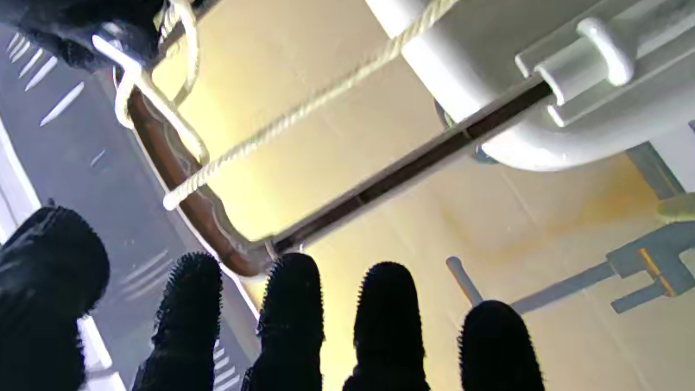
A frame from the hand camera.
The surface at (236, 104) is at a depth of 18.3 inches.
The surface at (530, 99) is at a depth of 6.9 inches.
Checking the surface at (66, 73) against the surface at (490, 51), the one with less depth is the surface at (490, 51).
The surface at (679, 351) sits 15.1 inches from the camera.
